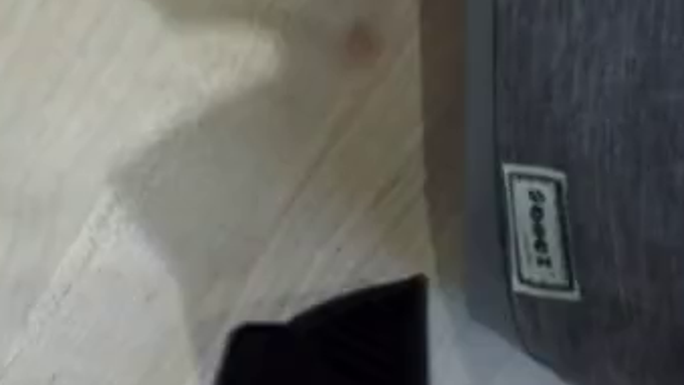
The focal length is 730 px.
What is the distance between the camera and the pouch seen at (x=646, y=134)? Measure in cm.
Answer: About 16.6 centimeters
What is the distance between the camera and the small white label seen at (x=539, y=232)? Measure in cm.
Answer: About 18.8 centimeters
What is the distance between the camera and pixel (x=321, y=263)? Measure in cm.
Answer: About 22.7 centimeters
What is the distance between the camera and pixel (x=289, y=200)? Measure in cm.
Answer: About 22.2 centimeters
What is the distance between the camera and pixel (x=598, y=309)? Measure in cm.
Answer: About 18.8 centimeters
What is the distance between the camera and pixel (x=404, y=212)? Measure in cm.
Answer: About 22.9 centimeters
